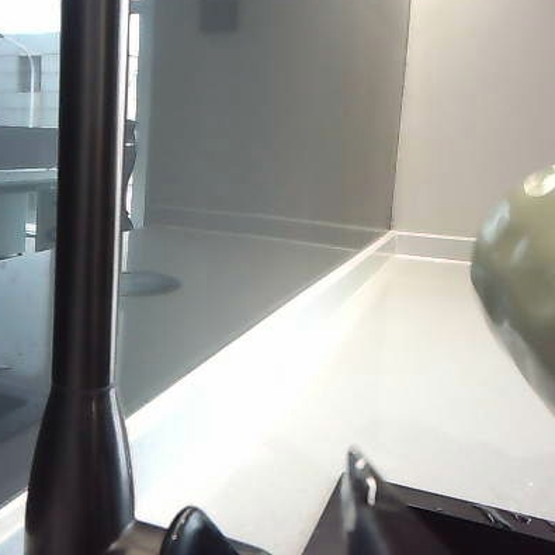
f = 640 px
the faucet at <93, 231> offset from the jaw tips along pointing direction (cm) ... 12
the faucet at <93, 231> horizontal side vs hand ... left
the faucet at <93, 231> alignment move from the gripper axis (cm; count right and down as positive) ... (-3, 3)
